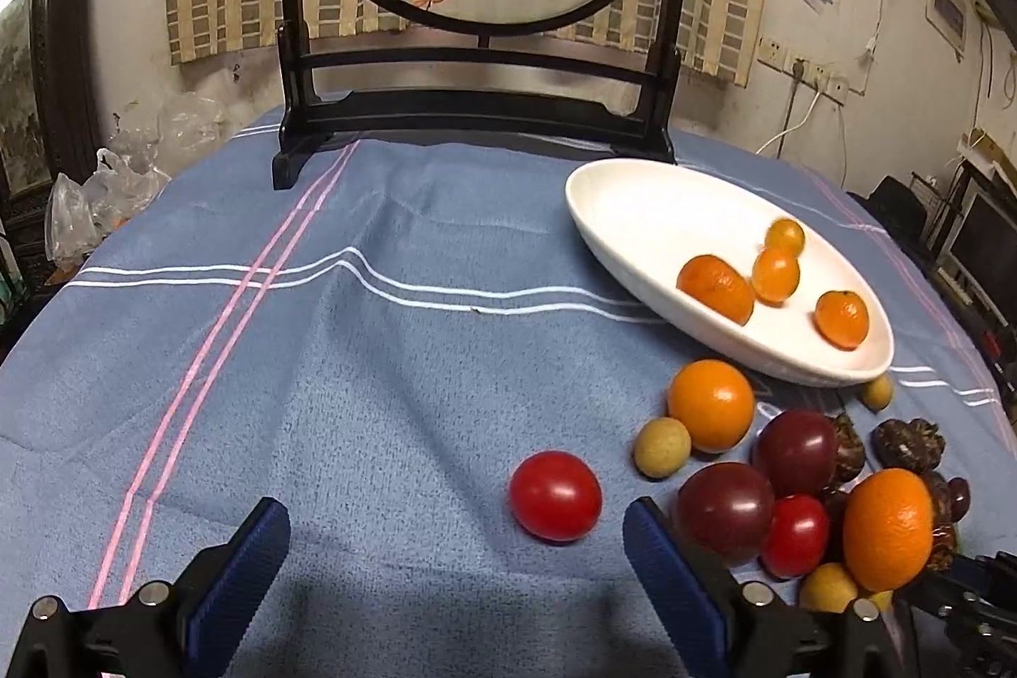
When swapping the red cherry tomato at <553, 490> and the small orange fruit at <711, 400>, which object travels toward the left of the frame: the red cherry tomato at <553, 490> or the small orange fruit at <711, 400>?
The small orange fruit
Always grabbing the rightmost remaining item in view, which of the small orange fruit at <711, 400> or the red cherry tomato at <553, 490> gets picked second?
The red cherry tomato
